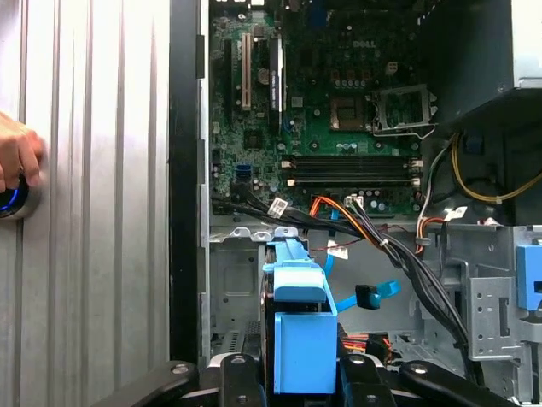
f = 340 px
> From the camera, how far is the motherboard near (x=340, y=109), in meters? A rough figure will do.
Roughly 0.40 m
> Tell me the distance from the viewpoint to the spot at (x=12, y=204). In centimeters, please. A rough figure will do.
Roughly 38 cm
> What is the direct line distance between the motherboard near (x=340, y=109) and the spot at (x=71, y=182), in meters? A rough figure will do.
Roughly 0.33 m
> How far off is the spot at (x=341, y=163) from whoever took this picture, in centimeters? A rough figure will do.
Roughly 39 cm
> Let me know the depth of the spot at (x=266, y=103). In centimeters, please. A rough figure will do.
Roughly 39 cm
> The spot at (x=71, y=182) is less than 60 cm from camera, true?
Yes
